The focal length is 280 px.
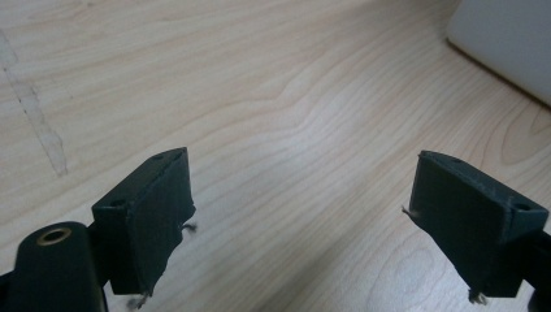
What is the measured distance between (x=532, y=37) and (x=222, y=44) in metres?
0.203

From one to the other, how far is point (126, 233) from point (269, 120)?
117mm

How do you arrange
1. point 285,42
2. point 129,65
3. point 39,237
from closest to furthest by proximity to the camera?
point 39,237 → point 129,65 → point 285,42

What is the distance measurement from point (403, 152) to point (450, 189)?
3.47 inches

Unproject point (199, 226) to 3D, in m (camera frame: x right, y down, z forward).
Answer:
(-0.036, 0.033, 0.132)

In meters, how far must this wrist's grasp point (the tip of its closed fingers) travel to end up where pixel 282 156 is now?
0.044

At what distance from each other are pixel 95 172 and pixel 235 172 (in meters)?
0.071

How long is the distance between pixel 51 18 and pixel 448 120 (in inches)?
11.33

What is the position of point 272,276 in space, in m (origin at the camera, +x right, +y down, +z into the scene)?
(-0.001, 0.052, 0.123)

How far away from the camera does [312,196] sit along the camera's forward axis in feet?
0.476

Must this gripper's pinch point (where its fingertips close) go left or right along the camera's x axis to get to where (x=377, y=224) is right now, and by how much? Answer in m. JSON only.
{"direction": "right", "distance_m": 0.041}

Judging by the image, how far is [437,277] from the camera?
12.8 centimetres

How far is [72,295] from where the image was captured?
0.048 m

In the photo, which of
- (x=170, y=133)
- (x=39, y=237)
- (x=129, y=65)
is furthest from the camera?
(x=129, y=65)

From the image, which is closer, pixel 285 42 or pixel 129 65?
pixel 129 65

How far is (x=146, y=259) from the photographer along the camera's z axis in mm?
70

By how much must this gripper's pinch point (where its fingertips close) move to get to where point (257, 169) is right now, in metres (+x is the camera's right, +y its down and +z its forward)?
(-0.019, 0.000, 0.038)

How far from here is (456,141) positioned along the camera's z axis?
173 mm

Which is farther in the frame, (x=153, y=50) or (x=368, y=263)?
(x=153, y=50)

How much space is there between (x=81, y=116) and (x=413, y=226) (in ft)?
0.627

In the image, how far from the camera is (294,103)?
17.9cm

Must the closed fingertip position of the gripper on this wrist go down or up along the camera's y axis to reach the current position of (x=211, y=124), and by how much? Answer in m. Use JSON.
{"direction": "up", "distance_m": 0.026}

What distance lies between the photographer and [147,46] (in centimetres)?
19.7

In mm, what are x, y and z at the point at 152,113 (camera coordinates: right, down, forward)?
(-72, -25, 166)

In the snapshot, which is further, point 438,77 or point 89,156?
point 438,77

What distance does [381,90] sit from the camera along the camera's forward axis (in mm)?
192

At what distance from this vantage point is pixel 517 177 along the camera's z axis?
161mm
